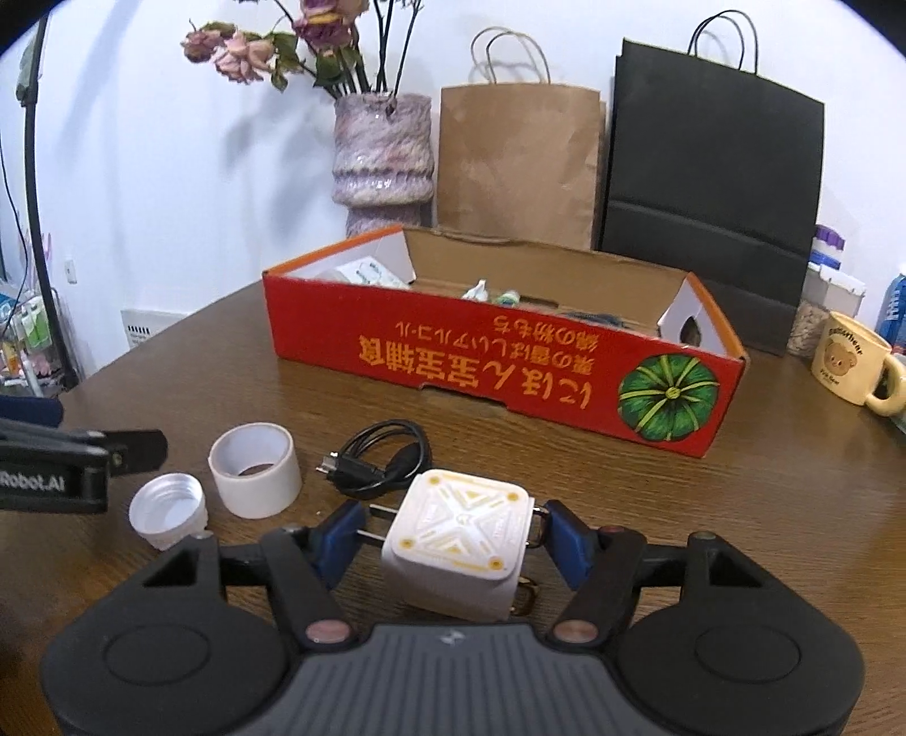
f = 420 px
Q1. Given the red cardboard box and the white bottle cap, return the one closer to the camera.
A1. the white bottle cap

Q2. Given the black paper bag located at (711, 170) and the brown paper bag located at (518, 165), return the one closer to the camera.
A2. the black paper bag

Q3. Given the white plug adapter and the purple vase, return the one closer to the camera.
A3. the white plug adapter

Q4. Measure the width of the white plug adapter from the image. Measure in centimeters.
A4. 3.9 cm

